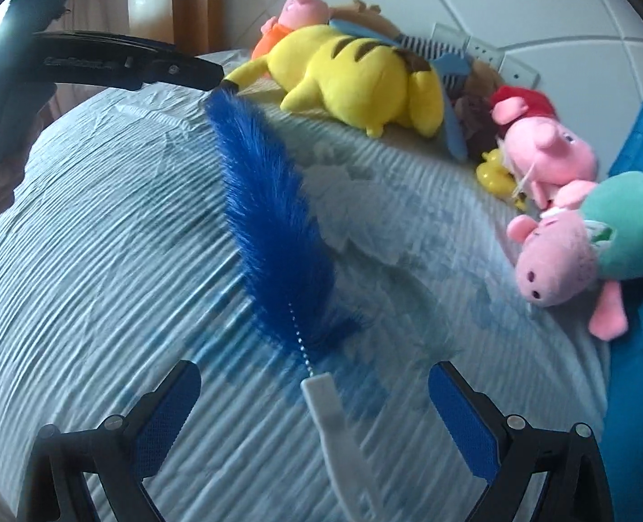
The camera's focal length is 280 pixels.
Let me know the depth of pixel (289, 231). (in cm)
Around 18.1 centimeters.
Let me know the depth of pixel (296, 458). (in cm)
Around 11.7 centimeters.
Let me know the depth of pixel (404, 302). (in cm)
Around 18.1 centimeters.
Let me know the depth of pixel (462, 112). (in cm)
Around 33.5 centimeters.
